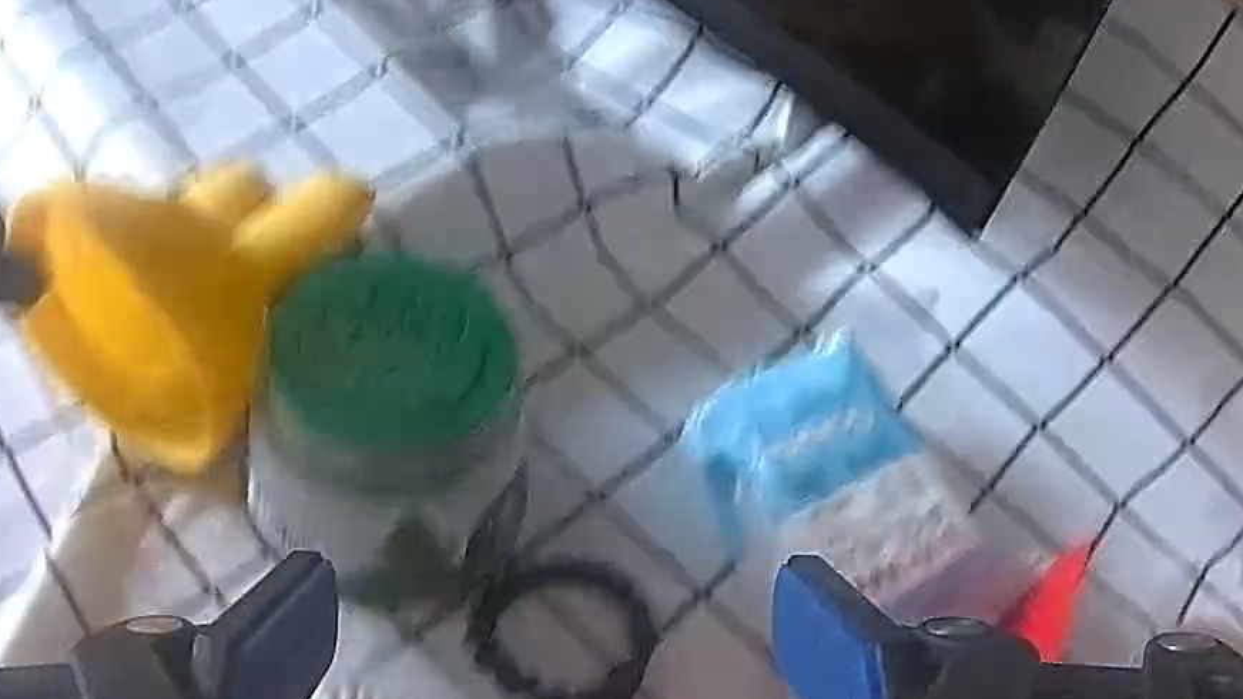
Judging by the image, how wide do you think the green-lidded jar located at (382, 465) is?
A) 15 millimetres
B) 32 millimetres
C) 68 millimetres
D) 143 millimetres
C)
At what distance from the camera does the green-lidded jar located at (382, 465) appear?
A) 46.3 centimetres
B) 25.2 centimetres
B)
